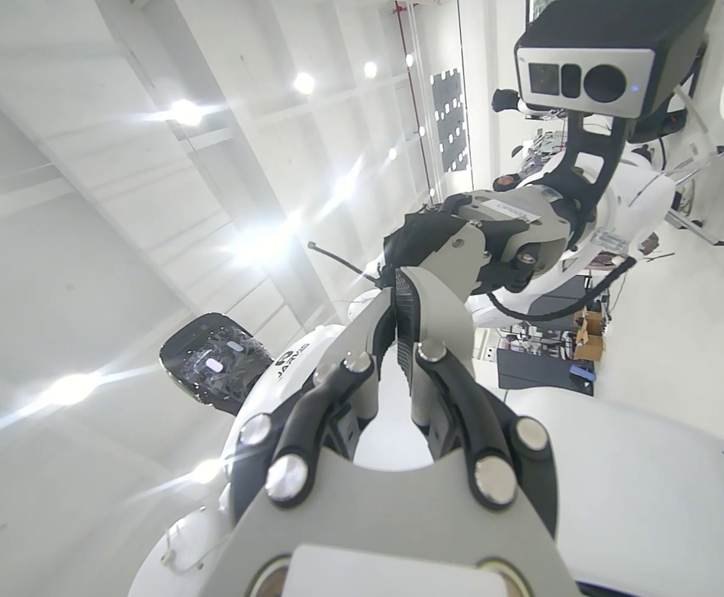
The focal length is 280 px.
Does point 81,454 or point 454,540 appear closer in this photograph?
point 454,540

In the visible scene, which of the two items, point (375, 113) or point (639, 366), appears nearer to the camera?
point (639, 366)

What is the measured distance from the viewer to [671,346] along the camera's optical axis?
5.958 ft

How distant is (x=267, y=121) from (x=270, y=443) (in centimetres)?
509.5

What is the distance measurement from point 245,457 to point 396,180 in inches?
280.81

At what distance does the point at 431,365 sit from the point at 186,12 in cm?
506.6

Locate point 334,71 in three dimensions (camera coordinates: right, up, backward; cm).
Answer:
(-46.8, 411.5, -483.7)

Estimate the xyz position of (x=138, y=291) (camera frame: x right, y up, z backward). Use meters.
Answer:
(-2.671, 0.110, -3.732)

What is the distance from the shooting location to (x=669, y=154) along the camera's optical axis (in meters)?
1.915

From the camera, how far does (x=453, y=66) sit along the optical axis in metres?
5.705

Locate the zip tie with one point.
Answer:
(341, 259)

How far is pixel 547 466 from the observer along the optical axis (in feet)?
0.195

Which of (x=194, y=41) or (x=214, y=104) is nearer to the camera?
(x=194, y=41)

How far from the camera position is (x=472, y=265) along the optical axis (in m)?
0.146

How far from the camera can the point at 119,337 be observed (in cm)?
369.3

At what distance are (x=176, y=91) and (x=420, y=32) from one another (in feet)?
17.501

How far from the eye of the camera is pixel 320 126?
4.849m

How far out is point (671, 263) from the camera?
1.856 meters
